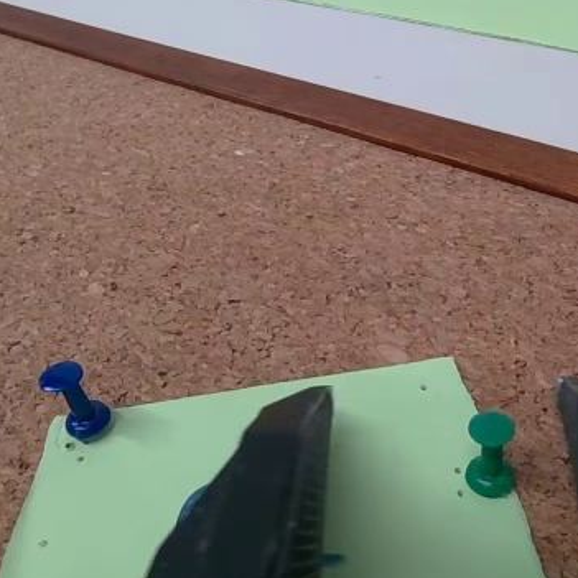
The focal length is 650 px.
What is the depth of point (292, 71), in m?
0.239
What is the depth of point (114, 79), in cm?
21.3
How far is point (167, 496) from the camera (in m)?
0.103
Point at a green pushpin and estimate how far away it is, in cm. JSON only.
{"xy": [488, 475], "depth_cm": 10.2}
